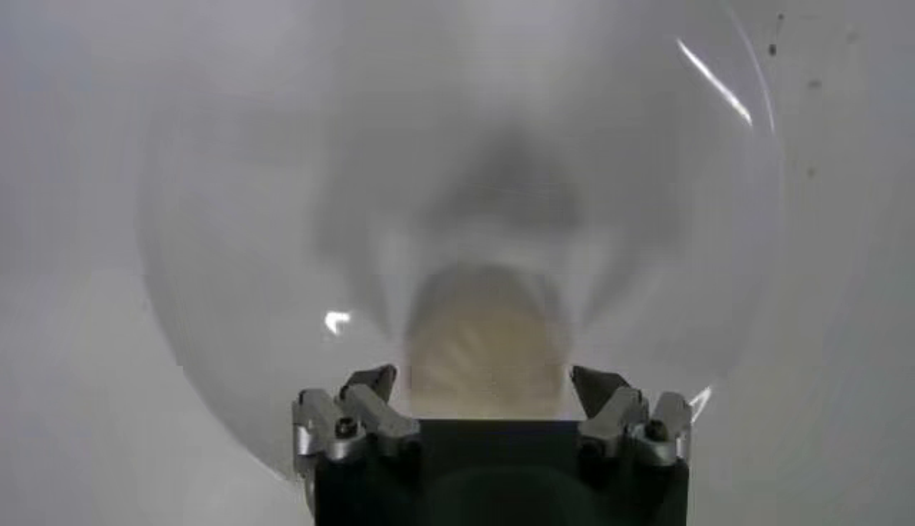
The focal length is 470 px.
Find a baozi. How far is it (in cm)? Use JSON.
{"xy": [486, 335], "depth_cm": 24.9}
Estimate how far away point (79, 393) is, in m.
0.24
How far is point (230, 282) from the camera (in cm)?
23.7
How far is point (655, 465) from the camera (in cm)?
14.4
